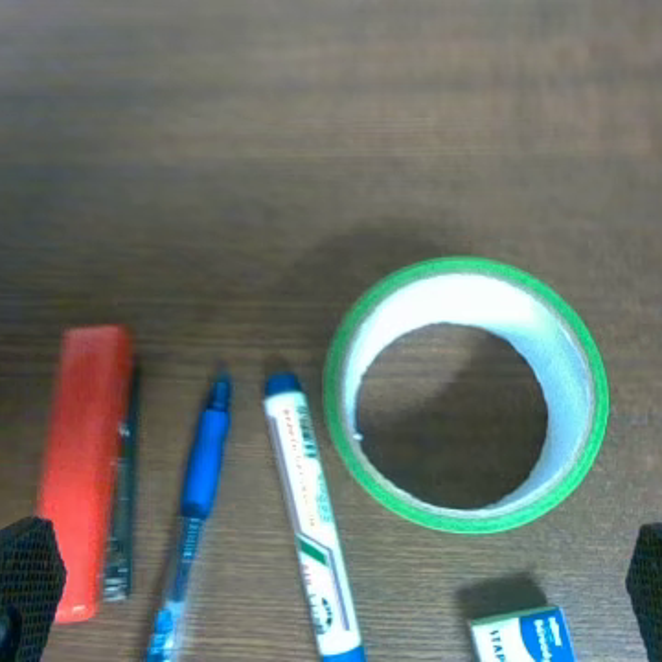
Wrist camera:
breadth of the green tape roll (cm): 8.9
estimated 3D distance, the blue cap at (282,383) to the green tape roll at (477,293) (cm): 8.2
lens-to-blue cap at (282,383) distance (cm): 23.4
